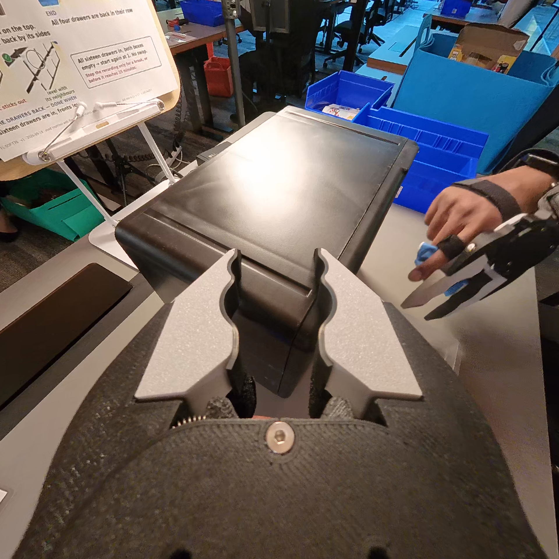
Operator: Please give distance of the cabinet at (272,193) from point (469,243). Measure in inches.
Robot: 8.7 inches.
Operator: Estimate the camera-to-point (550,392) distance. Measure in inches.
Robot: 13.4 inches.
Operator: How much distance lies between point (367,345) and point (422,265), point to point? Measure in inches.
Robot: 10.3 inches.
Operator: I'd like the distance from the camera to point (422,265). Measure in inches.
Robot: 11.4 inches.
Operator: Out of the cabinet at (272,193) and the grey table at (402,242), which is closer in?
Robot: The cabinet.
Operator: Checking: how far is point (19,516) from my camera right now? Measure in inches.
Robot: 9.1 inches.
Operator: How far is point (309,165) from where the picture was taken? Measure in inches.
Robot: 8.4 inches.
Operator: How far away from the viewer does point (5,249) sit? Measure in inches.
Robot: 55.3 inches.
